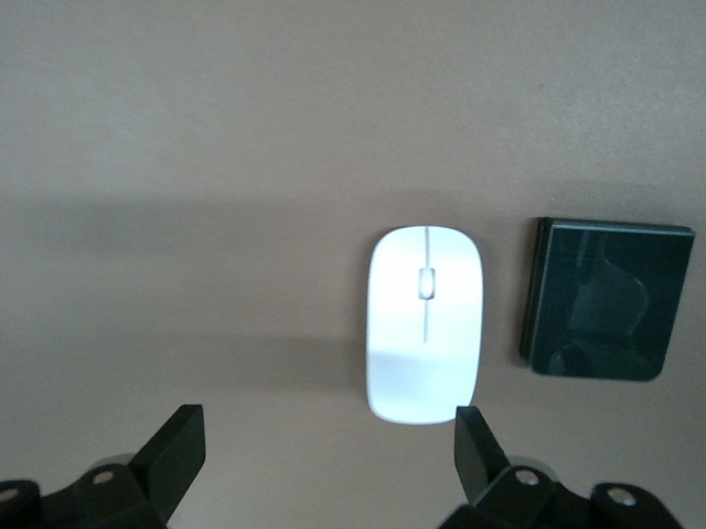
1. Tap the phone at (605, 299) on its side nearest the mouse at (424, 323). Does it scoot left or right as the camera sees it?
right
2. Seen from the camera, does reaching the phone at (605, 299) from its left put the hand between the mouse at (424, 323) and the phone at (605, 299)?
yes
